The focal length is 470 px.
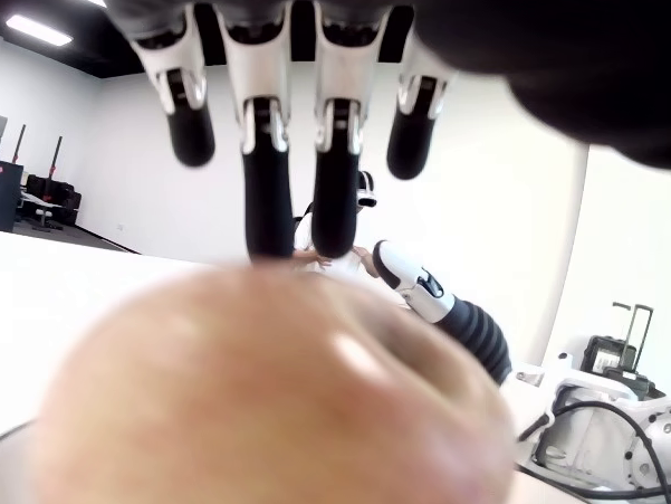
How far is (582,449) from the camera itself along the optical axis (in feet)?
0.535

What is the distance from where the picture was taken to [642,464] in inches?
5.55

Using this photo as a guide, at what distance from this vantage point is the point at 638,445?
0.483ft

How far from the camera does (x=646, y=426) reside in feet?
0.485

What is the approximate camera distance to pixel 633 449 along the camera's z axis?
0.148 metres

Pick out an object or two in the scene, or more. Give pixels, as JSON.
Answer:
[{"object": "apple", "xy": [268, 399]}]

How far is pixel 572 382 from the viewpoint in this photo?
7.31 inches
